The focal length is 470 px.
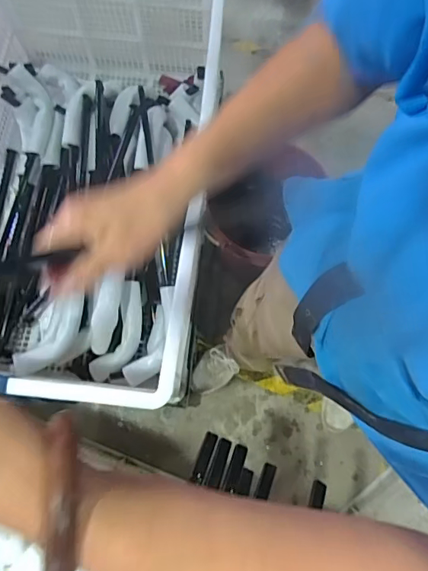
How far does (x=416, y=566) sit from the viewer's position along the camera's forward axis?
0.246 metres

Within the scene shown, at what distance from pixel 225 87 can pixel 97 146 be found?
0.546m

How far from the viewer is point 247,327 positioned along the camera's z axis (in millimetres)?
820

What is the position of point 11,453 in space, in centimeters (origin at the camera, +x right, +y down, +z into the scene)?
(-9.3, 7.5, 22.5)

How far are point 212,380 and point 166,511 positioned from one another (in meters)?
1.104

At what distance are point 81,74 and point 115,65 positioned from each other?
0.406 ft

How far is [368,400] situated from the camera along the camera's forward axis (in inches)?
17.17

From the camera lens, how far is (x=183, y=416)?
1.366 metres

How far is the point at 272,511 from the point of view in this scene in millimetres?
265

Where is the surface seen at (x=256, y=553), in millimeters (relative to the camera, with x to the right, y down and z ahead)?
(20, 124, 236)

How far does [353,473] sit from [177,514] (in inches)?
47.59

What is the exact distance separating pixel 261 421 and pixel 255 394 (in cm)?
7.3

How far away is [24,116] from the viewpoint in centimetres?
137.8

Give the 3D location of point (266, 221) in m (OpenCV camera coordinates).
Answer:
(0.146, -0.188, 1.280)

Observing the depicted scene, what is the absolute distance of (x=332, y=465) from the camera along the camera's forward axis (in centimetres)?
132.5

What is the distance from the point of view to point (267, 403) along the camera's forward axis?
1.384 m

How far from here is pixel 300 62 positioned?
1.192 ft

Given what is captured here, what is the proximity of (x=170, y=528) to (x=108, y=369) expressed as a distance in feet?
3.317
